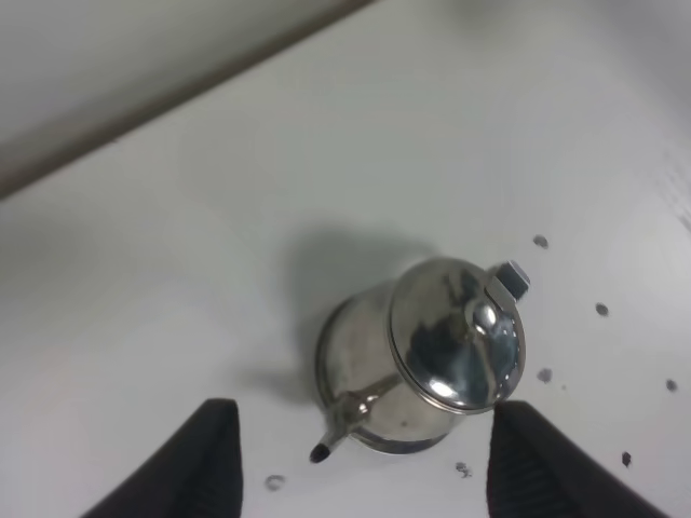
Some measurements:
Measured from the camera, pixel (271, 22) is forty-eight centimetres away.
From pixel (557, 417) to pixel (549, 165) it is nineteen centimetres.
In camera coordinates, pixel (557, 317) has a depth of forty-four centimetres.
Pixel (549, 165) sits forty-nine centimetres from the camera.
